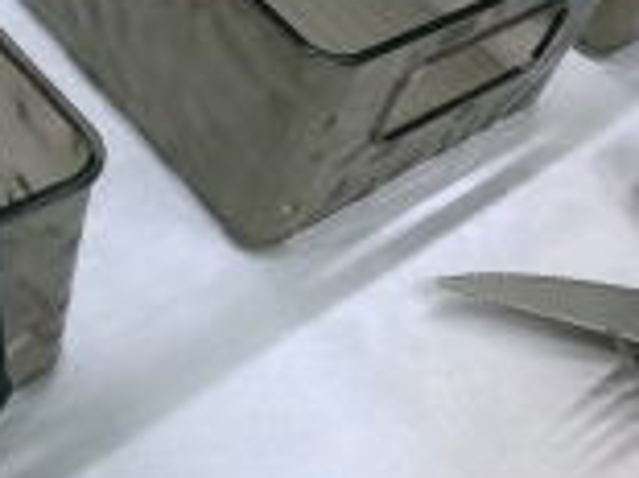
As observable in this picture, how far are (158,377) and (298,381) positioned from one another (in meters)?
0.037

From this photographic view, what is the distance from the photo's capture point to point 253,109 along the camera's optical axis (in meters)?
0.226

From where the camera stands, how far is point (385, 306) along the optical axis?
26.3 centimetres

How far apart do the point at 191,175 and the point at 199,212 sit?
0.011m

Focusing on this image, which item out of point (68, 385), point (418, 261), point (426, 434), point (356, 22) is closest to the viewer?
point (68, 385)

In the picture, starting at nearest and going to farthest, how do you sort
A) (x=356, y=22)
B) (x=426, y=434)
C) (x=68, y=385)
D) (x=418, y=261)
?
(x=68, y=385)
(x=426, y=434)
(x=418, y=261)
(x=356, y=22)

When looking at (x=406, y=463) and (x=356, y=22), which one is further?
(x=356, y=22)

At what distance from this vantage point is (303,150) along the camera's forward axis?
0.228 metres

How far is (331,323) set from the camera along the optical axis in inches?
10.00

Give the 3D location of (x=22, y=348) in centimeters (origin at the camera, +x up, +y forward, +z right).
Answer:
(-2.4, 19.6, -6.6)

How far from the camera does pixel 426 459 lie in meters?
0.236

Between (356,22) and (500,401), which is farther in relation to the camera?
(356,22)

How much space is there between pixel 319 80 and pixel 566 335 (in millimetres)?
120

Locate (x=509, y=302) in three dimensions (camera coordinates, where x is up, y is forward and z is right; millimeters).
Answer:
(-18, 264, 54)

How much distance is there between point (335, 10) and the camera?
0.344m

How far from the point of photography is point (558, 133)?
0.336m

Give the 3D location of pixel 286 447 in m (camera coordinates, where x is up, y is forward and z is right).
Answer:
(-0.051, 0.227, -0.009)

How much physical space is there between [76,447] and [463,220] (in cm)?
14.4

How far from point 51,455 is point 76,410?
13 mm

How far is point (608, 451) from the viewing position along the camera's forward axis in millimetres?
255

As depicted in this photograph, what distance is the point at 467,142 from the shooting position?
0.319 metres

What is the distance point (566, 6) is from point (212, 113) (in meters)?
0.121
